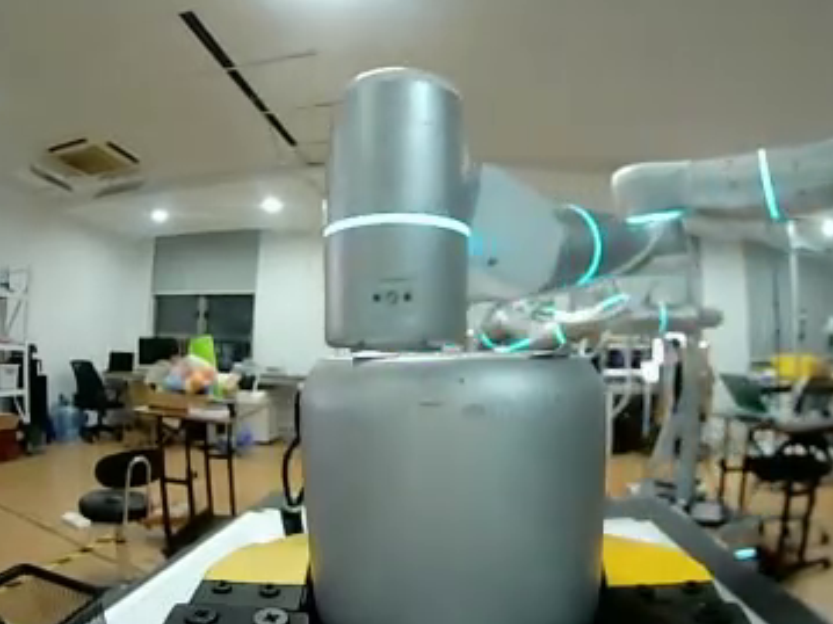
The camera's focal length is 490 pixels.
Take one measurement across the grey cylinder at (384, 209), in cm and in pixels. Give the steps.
Physical size ≈ 9.0 cm
Endpoints: (328, 209), (467, 209)
Apparent size = 467 − 328 = 139 px
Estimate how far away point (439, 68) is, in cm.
255.2
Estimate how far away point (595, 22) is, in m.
2.06
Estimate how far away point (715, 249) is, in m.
4.92
